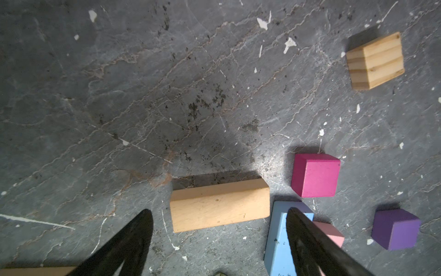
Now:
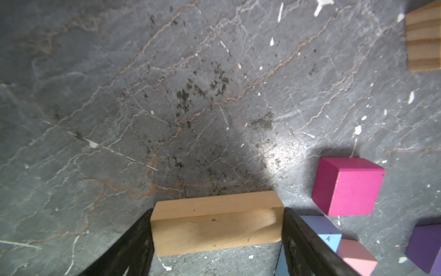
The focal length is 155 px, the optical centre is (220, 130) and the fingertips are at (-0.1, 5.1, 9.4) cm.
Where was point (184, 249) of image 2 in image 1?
[195, 225]
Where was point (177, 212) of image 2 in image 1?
[187, 194]
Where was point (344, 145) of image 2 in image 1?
[312, 144]
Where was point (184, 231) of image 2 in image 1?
[194, 210]
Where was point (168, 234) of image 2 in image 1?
[182, 213]
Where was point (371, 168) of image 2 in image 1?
[330, 159]
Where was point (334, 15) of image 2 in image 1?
[297, 53]
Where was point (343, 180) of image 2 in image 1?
[310, 169]
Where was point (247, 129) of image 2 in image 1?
[239, 131]
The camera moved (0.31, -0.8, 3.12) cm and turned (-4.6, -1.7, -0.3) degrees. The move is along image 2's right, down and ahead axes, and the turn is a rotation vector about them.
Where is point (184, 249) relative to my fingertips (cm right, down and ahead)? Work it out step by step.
Same point in image 1: (195, 225)
Lens distortion: small
With the camera's turn undone = (195, 225) rotated by (4.6, 1.7, 0.3) degrees = (200, 208)
Disparity in y = 208 - 249 = -41 px
Pixels from centre = 208 - 130 = 78 px
Depth = (focal length × move down - pixels from centre × move ahead) / disparity = (155 × (-0.8) - 78 × 3.12) / (-41) = (-124 - 243.36) / (-41) = -367.36 / (-41) = 9.0 cm
Right of the camera ≈ -2.1 cm
Down from the camera ≈ 6.4 cm
From the fingertips = (right, down, depth) - fingertips = (-2.1, 6.4, 9.0) - (-0.1, 5.1, 9.4) = (-2.0, 1.3, -0.4) cm
Between the fingers? maybe
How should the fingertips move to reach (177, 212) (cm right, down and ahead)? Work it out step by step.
Same point in image 1: (187, 194)
Lens distortion: small
With the camera's turn undone = (187, 194) rotated by (4.6, 1.7, 0.3) degrees = (192, 179)
Disparity in y = 179 - 212 = -33 px
Pixels from centre = 179 - 130 = 49 px
Depth = (focal length × move down - pixels from centre × move ahead) / disparity = (155 × (-0.8) - 49 × 3.12) / (-33) = (-124 - 152.88) / (-33) = -276.88 / (-33) = 8.4 cm
Right of the camera ≈ -2.3 cm
Down from the camera ≈ 4.2 cm
From the fingertips = (right, down, depth) - fingertips = (-2.3, 4.2, 8.4) - (-0.1, 5.1, 9.4) = (-2.2, -0.9, -1.0) cm
Between the fingers? maybe
